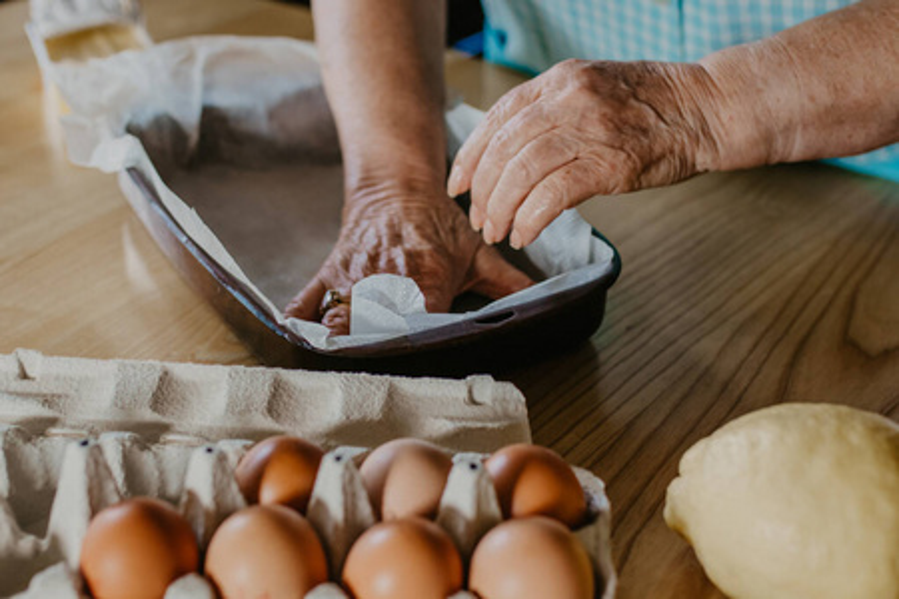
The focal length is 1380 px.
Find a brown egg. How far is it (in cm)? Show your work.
Position in the image: (536, 484)
Edge pixels: (490, 458), (586, 512)
Size in the image = sqrt((586 - 490)**2 + (512 - 458)**2) = 110 px
Actual size ~ 4.8 cm
Depth = focal length * actual size / size in the image = 1380 * 4.8 / 110 = 60.2 cm
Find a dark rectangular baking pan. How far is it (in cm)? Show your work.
Position in the image: (380, 358)
Edge pixels: (120, 178), (560, 350)
Size in the image = sqrt((560 - 120)**2 + (350 - 178)**2) = 472 px
Actual size ~ 25.4 cm
Depth = focal length * actual size / size in the image = 1380 * 25.4 / 472 = 74.3 cm
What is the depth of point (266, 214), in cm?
98.0
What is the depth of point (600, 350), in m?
0.80
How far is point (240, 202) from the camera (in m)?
0.99
